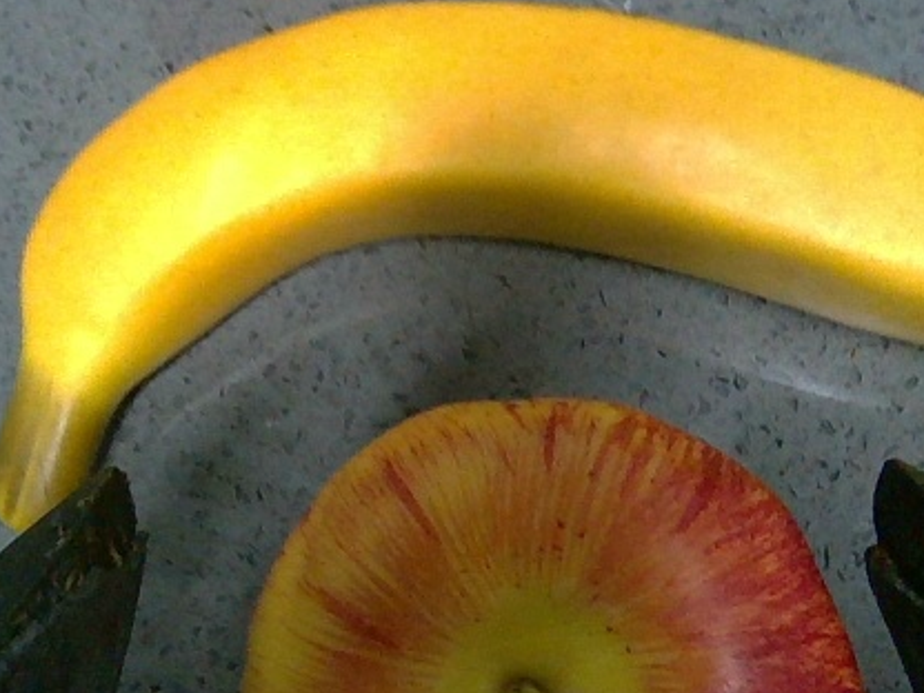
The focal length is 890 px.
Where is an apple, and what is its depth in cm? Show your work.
Pixel: (543, 605)
Edge pixels: (258, 605), (834, 605)
Span in the image = 834 - 258 = 576 px
Physical span: about 5.5 cm
Distance from the camera = focal length * physical span / span in the image = 890 * 5.5 / 576 = 8.5 cm
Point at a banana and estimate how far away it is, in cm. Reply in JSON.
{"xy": [838, 194], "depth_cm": 13.3}
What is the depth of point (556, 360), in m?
0.162
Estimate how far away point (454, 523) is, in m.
0.084
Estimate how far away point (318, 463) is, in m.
0.161
